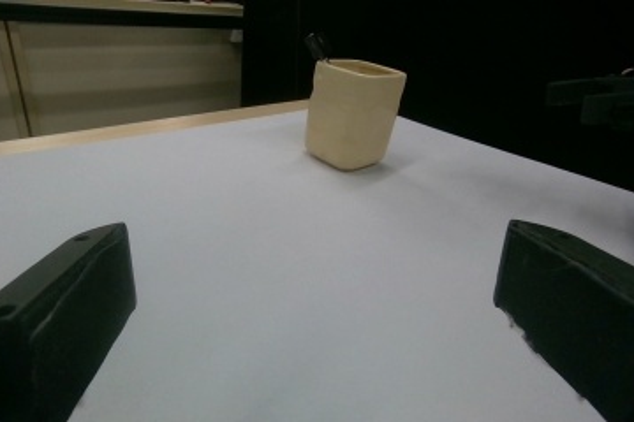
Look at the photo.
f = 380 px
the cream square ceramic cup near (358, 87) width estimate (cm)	10.1
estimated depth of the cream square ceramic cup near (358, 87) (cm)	39.0
